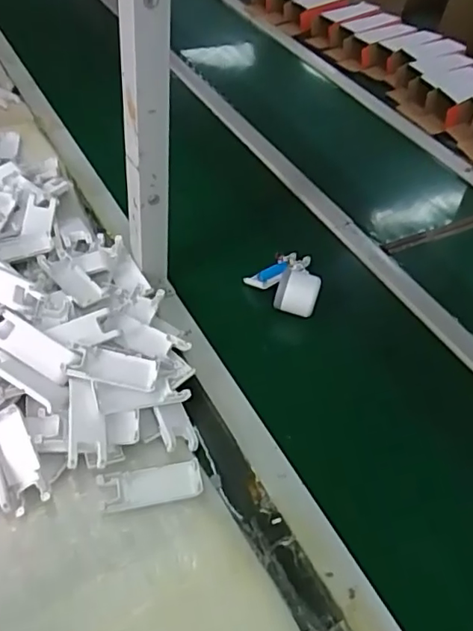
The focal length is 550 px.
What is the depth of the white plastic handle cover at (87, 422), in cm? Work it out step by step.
Edges: (75, 376), (74, 468)
True size ≈ 9.7 cm
Size in the image = √((75 - 74)² + (468 - 376)²) = 92 px
Depth = focal length · true size / size in the image = 550 · 9.7 / 92 = 58.0 cm
